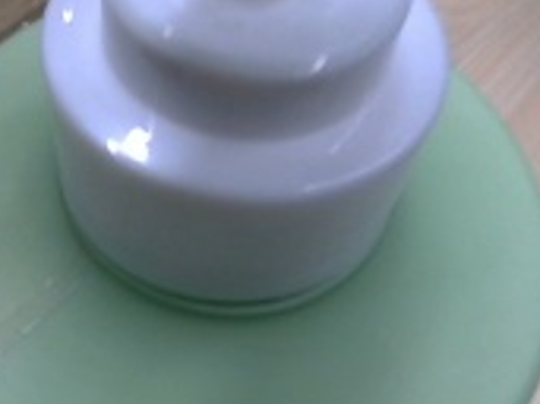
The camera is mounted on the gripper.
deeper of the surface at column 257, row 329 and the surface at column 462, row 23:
surface at column 462, row 23
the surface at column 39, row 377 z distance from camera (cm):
8
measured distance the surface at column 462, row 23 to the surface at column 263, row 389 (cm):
33
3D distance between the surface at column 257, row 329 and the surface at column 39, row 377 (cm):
3
